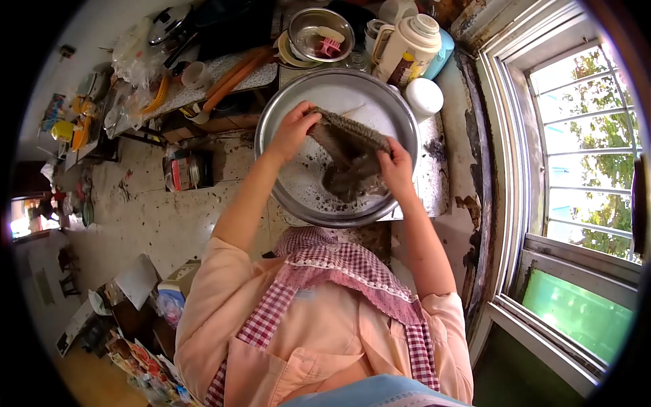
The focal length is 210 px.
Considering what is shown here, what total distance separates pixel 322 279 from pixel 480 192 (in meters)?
0.50

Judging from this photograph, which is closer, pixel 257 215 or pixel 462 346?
pixel 462 346

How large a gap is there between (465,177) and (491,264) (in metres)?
0.28

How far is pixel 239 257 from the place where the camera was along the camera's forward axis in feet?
1.00

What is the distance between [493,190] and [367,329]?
513 mm

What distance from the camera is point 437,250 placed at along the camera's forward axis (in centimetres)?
32.0

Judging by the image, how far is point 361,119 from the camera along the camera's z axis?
53.5cm

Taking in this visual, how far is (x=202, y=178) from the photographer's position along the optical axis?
1.20 m

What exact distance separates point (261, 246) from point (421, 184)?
3.771ft

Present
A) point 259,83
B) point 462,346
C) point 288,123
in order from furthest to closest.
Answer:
point 259,83 → point 288,123 → point 462,346

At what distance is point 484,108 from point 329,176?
1.662ft

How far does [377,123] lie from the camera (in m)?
0.53

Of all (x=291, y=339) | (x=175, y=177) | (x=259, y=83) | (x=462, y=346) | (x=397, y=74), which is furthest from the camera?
(x=175, y=177)

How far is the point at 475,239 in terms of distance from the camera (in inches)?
19.45

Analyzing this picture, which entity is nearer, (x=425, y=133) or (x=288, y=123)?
(x=288, y=123)

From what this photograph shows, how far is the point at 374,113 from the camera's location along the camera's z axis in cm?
53.2

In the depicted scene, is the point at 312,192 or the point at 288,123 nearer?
the point at 288,123

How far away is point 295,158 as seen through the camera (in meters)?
0.54

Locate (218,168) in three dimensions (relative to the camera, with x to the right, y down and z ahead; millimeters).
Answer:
(-771, -273, 1281)

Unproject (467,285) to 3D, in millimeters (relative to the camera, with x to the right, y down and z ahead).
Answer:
(435, 247, 518)

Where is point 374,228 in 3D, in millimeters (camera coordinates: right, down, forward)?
(289, 133, 1331)

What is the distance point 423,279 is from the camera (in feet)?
1.06

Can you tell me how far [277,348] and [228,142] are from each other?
1.43 metres
